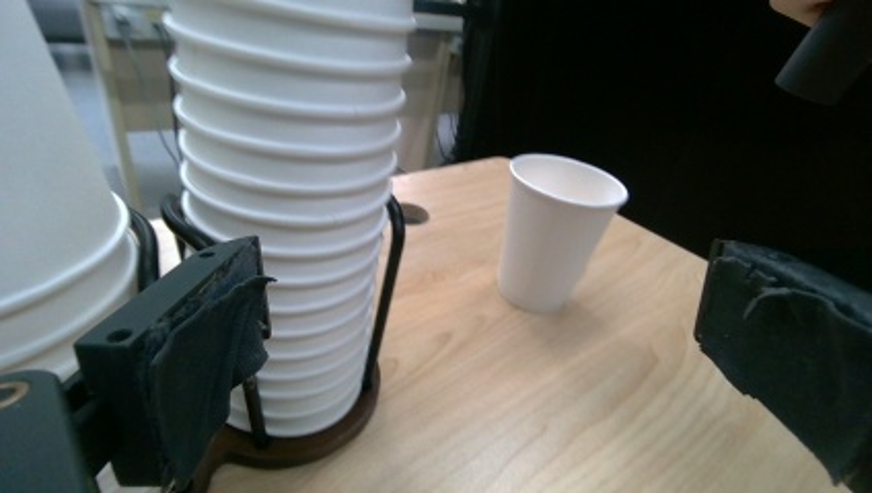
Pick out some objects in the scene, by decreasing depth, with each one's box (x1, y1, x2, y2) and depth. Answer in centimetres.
1. white paper cup: [498, 154, 627, 312]; 30.8 cm
2. black wire cup holder: [160, 195, 405, 491]; 22.4 cm
3. white paper cup: [179, 129, 397, 189]; 15.2 cm
4. white paper cup: [167, 0, 415, 62]; 13.4 cm
5. white paper cup: [0, 2, 128, 318]; 12.2 cm

